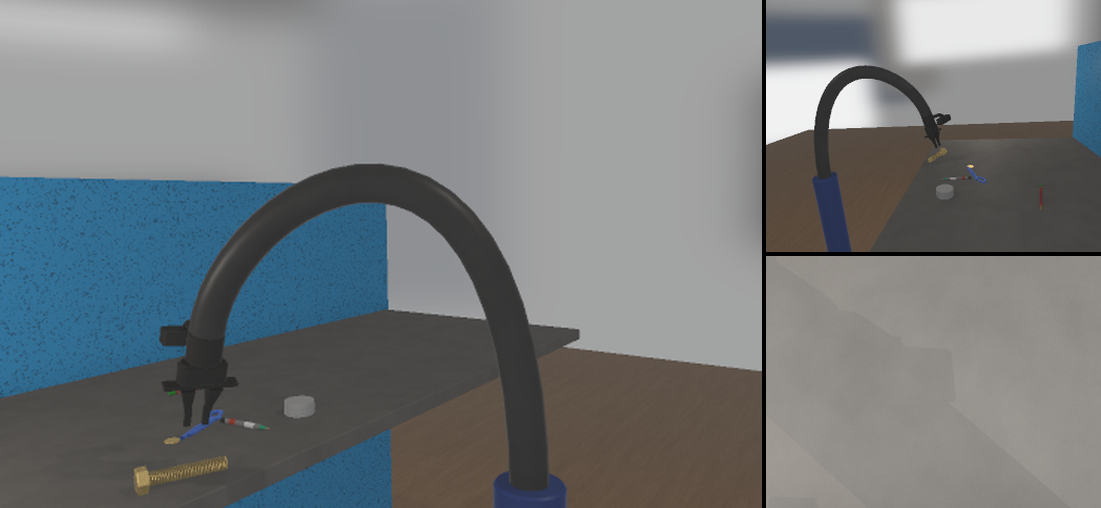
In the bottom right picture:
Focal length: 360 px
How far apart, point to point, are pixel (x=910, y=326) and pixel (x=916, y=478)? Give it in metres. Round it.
0.07

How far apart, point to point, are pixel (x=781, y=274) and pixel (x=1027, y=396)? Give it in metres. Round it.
0.14

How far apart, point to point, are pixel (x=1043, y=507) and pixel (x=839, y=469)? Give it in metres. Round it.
0.10

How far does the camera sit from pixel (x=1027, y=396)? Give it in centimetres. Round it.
17

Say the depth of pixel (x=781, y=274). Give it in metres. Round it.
0.19

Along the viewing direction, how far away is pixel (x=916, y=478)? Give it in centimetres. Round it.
17

